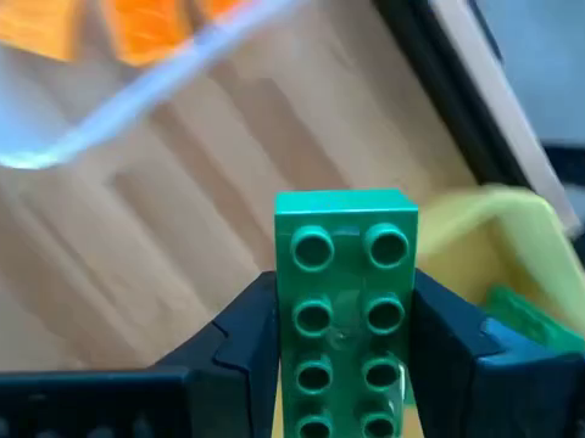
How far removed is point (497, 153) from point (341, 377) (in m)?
0.184

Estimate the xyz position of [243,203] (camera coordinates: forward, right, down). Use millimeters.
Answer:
(241, -30, -9)

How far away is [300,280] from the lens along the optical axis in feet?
0.280

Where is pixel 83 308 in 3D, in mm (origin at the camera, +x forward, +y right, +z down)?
(252, -133, 57)

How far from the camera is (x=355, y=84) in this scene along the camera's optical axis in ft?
0.749

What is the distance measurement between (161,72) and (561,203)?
0.251 metres

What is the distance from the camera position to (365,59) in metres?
0.225

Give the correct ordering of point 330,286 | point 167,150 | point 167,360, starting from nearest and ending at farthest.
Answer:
point 167,360, point 330,286, point 167,150

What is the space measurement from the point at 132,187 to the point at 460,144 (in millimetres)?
197

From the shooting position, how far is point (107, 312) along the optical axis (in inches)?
9.96

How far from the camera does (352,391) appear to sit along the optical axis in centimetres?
9.3

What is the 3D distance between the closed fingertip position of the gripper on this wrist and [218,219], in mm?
147

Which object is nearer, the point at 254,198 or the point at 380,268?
the point at 380,268

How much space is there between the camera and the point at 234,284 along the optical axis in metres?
0.253

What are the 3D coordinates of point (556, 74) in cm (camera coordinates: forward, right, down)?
(104.2, 70.8, -38.8)

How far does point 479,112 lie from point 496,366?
7.65 inches

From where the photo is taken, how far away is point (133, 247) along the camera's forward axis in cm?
24.4

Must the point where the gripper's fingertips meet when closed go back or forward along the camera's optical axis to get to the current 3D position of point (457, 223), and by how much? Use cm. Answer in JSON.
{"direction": "forward", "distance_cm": 7.4}

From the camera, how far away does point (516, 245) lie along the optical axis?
23.3cm

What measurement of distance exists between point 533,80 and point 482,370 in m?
1.230

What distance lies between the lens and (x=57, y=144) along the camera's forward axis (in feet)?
0.750

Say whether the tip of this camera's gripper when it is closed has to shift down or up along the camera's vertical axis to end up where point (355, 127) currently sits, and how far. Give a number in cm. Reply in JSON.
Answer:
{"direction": "up", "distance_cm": 7.3}

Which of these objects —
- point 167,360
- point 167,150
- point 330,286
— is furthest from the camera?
point 167,150

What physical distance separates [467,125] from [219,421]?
22.0 centimetres

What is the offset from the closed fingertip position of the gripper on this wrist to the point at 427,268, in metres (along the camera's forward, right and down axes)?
(0.143, 0.074, 0.013)

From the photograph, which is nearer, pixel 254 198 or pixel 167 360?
pixel 167 360

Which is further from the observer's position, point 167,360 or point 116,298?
point 116,298
